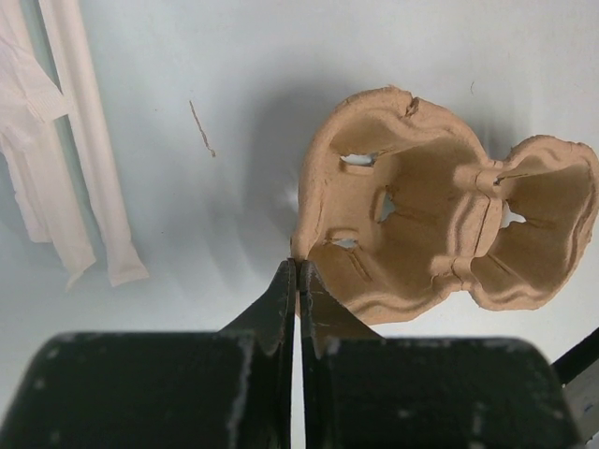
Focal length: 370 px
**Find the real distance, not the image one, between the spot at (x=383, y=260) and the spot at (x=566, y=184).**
Straight line: 5.3 inches.

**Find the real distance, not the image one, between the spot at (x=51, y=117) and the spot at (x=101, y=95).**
Straight line: 0.8 inches.

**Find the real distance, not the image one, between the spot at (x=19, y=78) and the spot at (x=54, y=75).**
Straight line: 0.4 inches.

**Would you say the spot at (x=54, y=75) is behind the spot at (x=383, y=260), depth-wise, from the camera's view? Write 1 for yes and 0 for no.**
0

